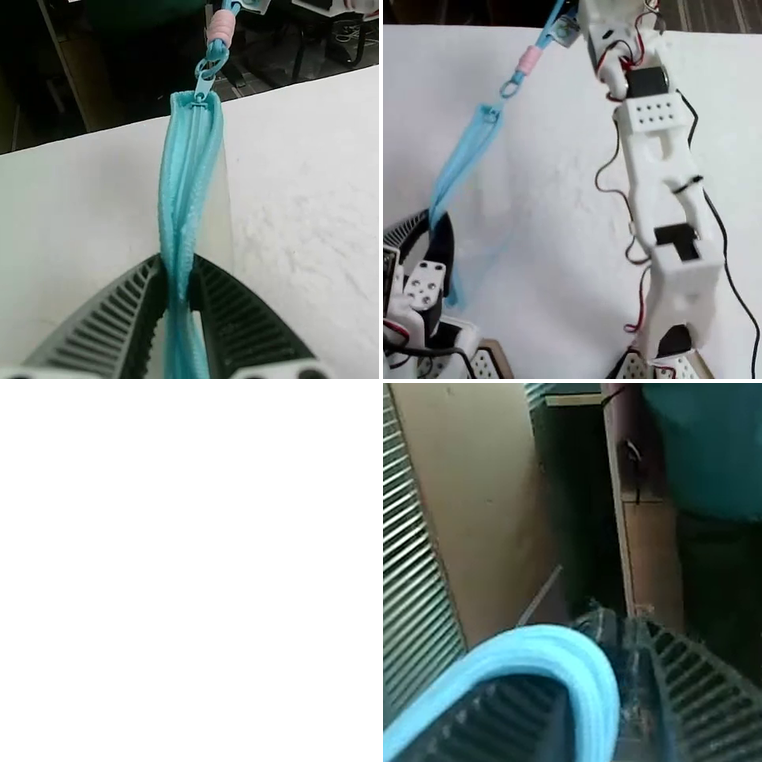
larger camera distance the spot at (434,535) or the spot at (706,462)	spot at (434,535)
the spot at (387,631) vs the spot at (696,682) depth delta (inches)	35.7
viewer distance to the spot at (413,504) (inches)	41.7
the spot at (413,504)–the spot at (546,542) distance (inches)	20.2
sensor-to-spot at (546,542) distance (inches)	60.2
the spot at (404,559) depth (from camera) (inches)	41.1
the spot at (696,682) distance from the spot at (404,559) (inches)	38.8
